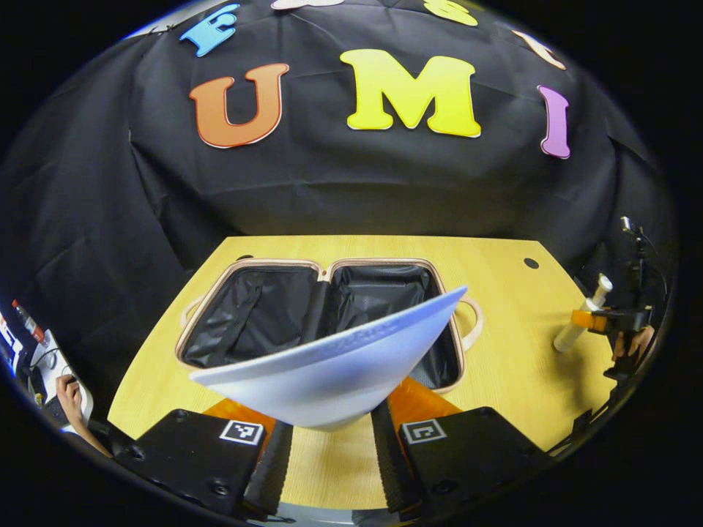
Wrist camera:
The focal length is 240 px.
So how far away from us is the surface at x=165, y=192 in this picture? (in centimetres) Answer in JSON. -> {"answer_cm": 58.0}
How far do you reckon the surface at x=165, y=192 is from the surface at x=147, y=304? (in centimetres) Answer in JSON. -> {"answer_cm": 49.6}
How do the surface at x=147, y=304 and the surface at x=497, y=263 compare, which is closer to the camera? Answer in JSON. -> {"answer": "surface at x=497, y=263"}
What is the depth value of the surface at x=486, y=367? (in centimetres) Answer in JSON. -> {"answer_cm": 31.8}
camera to the surface at x=411, y=301 distance pls
(in centimetres) Answer in JSON. -> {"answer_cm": 45.5}
